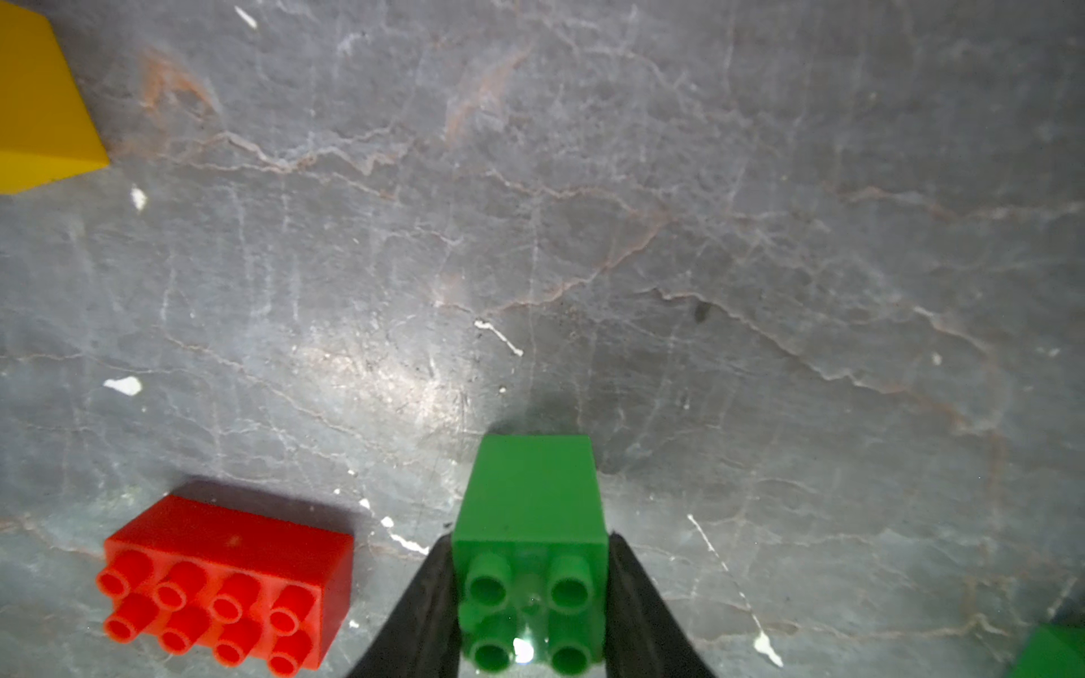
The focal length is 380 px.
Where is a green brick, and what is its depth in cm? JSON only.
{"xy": [529, 535], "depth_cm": 7.8}
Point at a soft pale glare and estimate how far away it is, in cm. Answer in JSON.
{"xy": [521, 646], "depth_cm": 8.1}
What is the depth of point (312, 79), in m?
0.09
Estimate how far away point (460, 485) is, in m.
0.12
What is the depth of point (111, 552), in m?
0.11
